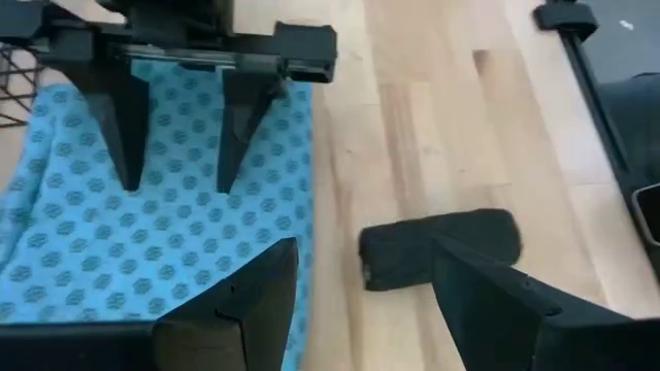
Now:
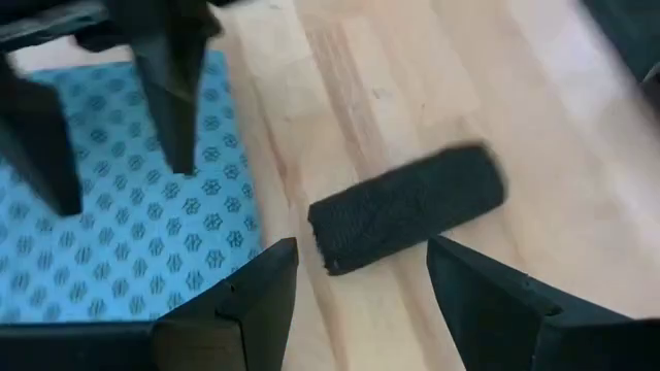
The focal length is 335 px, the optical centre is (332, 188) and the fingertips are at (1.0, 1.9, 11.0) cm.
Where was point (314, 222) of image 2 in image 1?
[361, 243]
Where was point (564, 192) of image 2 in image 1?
[562, 267]
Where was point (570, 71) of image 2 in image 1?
[578, 174]
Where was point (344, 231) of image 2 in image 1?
[385, 257]
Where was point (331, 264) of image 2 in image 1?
[373, 281]
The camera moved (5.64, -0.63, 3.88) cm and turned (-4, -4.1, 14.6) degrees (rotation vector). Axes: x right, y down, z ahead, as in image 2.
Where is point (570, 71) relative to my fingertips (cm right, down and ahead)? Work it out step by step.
Same point in image 1: (578, 174)
Lens distortion: small
Without the rotation = (578, 174) rotated by (4, 4.1, -14.6) degrees = (605, 80)
Disparity in x = 605 - 570 = 35 px
Pixels from centre = 605 - 332 = 273 px
Depth = (focal length × move right - pixels from centre × move ahead) / disparity = (335 × 5.64 - 273 × 3.88) / 35 = (1889.4 - 1059.24) / 35 = 830.16 / 35 = 23.7 cm
Right of the camera ≈ 17.1 cm
Down from the camera ≈ -8.4 cm
From the fingertips = (right, down, depth) - fingertips = (17.1, -8.4, 23.7) - (1.0, 1.9, 11.0) = (16.1, -10.3, 12.7) cm
Between the fingers? no
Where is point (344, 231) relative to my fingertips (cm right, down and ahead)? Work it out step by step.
Same point in image 1: (385, 257)
Lens distortion: small
Without the rotation = (385, 257) rotated by (4, 4.1, -14.6) degrees = (422, 215)
Disparity in x = 422 - 344 = 78 px
Pixels from centre = 422 - 332 = 90 px
Depth = (focal length × move right - pixels from centre × move ahead) / disparity = (335 × 5.64 - 90 × 3.88) / 78 = (1889.4 - 349.2) / 78 = 1540.2 / 78 = 19.7 cm
Right of the camera = (x - centre x) × depth / focal length = (344 - 332) × 19.7 / 335 = 0.7 cm
Down from the camera = (y - centre y) × depth / focal length = (231 - 188) × 19.7 / 335 = 2.5 cm
From the fingertips = (right, down, depth) - fingertips = (0.7, 2.5, 19.7) - (1.0, 1.9, 11.0) = (-0.3, 0.6, 8.7) cm
Between the fingers? no
